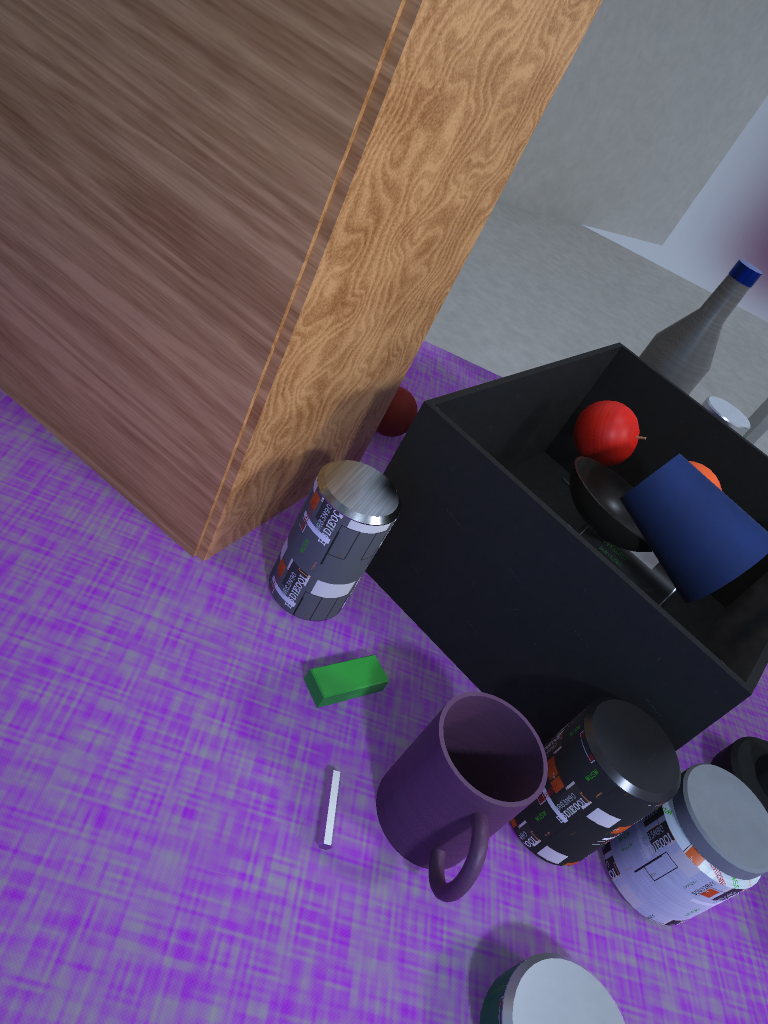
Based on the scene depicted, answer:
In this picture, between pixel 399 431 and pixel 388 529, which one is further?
pixel 399 431

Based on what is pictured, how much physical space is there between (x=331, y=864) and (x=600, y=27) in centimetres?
445.3

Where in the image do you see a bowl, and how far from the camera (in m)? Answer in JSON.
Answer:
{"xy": [608, 497], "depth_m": 0.739}

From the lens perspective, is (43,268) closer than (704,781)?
No

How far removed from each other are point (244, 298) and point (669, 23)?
464.2 centimetres

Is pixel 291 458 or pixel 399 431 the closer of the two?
pixel 291 458

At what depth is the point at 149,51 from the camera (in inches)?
16.07

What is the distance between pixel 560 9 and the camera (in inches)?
17.63

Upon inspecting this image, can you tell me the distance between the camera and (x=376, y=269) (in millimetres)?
478

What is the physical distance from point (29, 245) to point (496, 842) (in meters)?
0.544

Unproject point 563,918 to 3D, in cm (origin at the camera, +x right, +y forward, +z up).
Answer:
(12.1, 48.3, -27.4)

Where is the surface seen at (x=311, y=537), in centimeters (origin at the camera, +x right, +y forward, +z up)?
(-5.3, 52.0, -1.9)

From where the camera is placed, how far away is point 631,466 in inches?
34.22

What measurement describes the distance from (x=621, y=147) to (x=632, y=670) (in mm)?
4803

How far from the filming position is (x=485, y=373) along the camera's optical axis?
3.400ft

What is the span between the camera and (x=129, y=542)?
1.817 feet

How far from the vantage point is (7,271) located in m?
0.547

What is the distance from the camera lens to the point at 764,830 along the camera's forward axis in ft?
1.582

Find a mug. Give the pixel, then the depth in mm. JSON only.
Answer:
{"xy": [449, 806], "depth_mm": 424}
